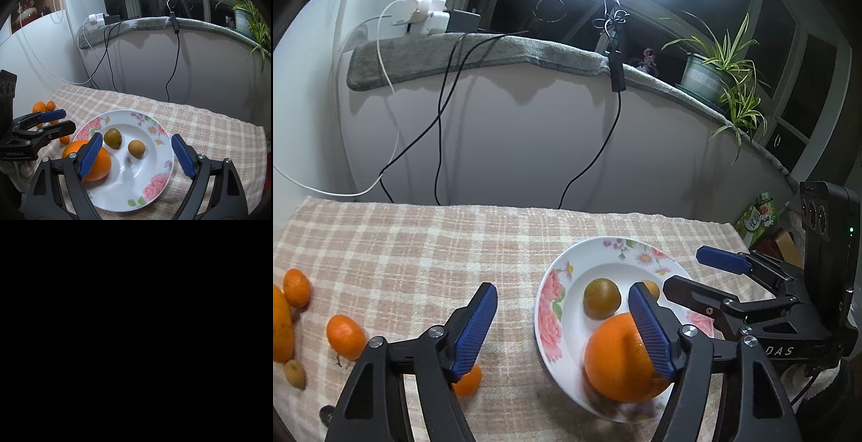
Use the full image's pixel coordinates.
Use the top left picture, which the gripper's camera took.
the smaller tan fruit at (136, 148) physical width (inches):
1.1
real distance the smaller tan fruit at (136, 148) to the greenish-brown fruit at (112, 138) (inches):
1.7
